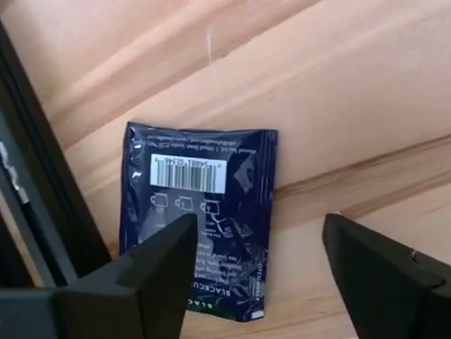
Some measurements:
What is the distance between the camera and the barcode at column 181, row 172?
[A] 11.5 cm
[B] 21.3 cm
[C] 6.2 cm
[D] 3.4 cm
A

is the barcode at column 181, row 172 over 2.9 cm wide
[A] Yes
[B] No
B

